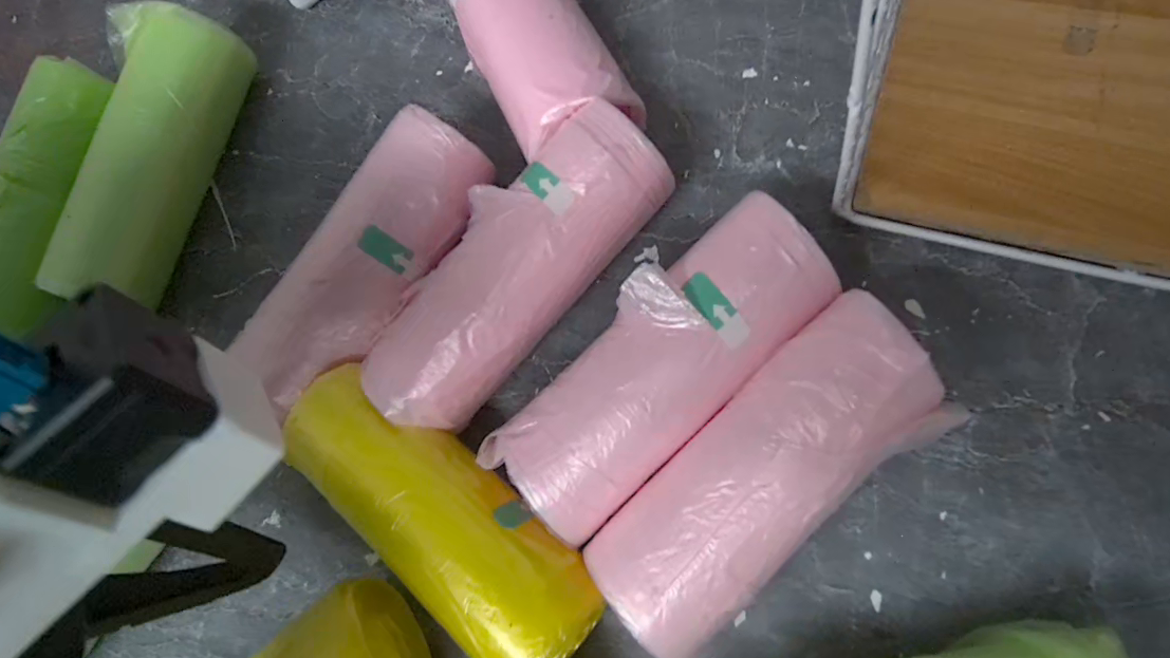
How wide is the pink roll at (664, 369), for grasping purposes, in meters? 0.047 m
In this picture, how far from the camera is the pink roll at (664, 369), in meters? 0.242 m
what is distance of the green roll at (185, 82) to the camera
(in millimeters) 325 mm
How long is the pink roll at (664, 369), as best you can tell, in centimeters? 13.0 cm
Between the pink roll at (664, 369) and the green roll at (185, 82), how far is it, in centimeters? 26.2 cm
